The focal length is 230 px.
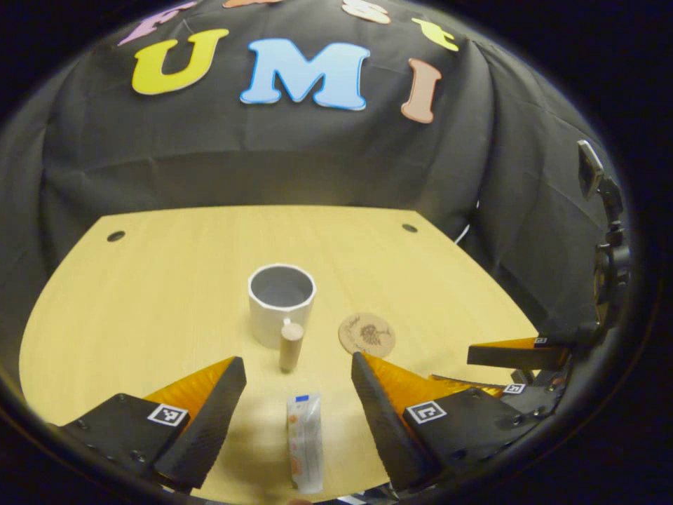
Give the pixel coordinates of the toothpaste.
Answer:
(305,441)

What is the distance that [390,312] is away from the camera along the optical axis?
37.3 cm

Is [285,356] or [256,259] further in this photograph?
[256,259]

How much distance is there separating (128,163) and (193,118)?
0.28 meters

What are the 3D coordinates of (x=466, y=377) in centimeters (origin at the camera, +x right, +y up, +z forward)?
(22.9, -22.7, 27.0)

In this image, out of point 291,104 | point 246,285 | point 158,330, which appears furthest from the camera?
point 291,104

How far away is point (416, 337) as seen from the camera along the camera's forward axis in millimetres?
332

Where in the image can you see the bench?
[144, 301]

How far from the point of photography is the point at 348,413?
0.652 ft

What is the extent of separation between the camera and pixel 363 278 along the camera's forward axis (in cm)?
44.2

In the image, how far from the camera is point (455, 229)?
0.91 meters

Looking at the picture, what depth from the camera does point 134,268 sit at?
0.30 meters

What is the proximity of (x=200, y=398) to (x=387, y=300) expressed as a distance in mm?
366

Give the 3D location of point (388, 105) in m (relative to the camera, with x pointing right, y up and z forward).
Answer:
(0.191, 0.528, 0.562)

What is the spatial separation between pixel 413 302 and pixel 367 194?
47.8 cm

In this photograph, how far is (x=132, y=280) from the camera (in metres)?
0.27

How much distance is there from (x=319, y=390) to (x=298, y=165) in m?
0.64

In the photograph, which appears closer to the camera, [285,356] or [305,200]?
[285,356]

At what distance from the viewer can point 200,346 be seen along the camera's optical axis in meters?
0.23
